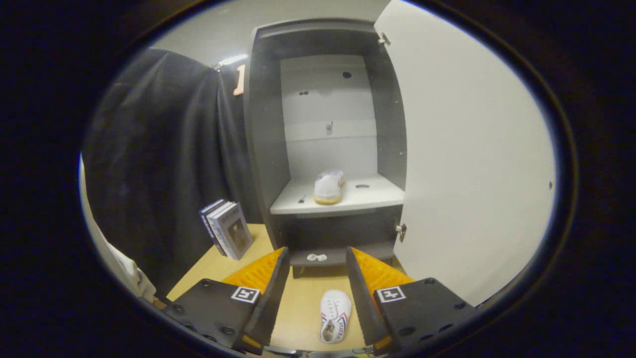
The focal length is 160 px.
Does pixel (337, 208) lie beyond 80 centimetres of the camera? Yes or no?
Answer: no
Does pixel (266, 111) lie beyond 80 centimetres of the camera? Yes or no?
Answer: no
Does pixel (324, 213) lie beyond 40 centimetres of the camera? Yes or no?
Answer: yes
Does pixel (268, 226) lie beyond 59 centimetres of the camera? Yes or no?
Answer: no
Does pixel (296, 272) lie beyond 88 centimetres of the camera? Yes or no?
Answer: no
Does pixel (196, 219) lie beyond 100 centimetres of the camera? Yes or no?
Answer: no
